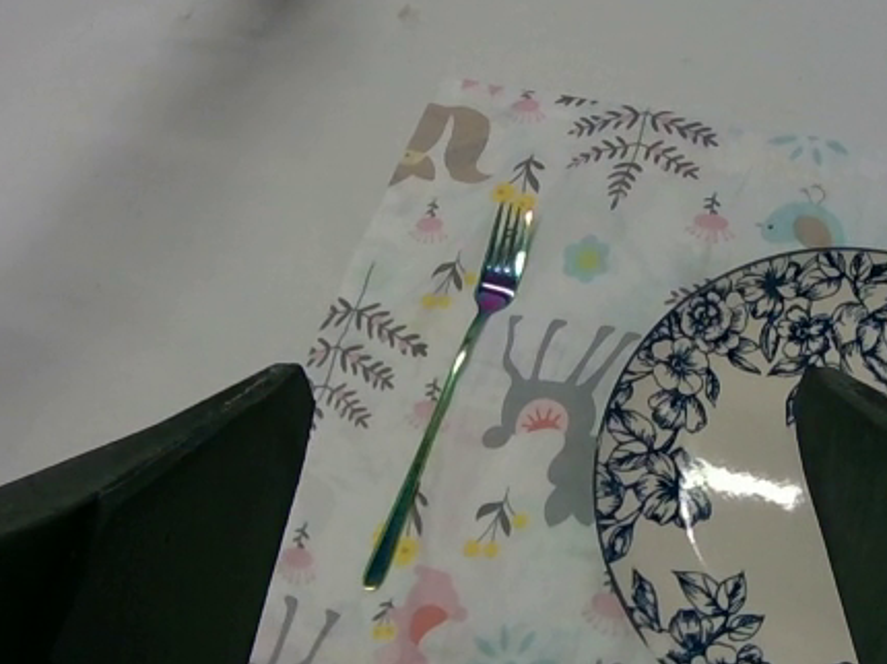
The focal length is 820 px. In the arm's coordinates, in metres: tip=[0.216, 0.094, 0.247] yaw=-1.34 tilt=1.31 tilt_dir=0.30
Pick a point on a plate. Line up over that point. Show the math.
Plate: at (762, 553)
Where the gripper would land: (694, 541)
Gap right in the picture ≈ 0.029 m
Gap up in the picture ≈ -0.006 m
Picture right, in the arm's axes = (cos(yaw), sin(yaw)) = (cos(-1.34), sin(-1.34)) = (0.229, -0.973)
Picture up, in the arm's axes = (-sin(yaw), cos(yaw)) = (0.973, 0.229)
Move = gap right × picture right + gap up × picture up = 0.029 × (0.229, -0.973) + (-0.006) × (0.973, 0.229) = (0.001, -0.030) m
Goal = tip + move = (0.216, 0.094) + (0.001, -0.030) = (0.217, 0.064) m
Length of the move = √(0.001² + (-0.030)²) = 0.030 m
Lined up to begin with (within 0.02 m)? 0.030 ≥ 0.02, so no
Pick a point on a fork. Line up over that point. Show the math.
Fork: at (491, 297)
Where the gripper would land: (694, 541)
Gap right in the picture ≈ -0.101 m
Gap up in the picture ≈ 0.131 m
Picture right, in the arm's axes = (cos(yaw), sin(yaw)) = (cos(-1.34), sin(-1.34)) = (0.229, -0.973)
Picture up, in the arm's axes = (-sin(yaw), cos(yaw)) = (0.973, 0.229)
Move = gap right × picture right + gap up × picture up = -0.101 × (0.229, -0.973) + 0.131 × (0.973, 0.229) = (0.104, 0.128) m
Goal = tip + move = (0.216, 0.094) + (0.104, 0.128) = (0.320, 0.222) m
Length of the move = √(0.104² + 0.128²) = 0.165 m
Lined up to begin with (within 0.02 m)? 0.165 ≥ 0.02, so no
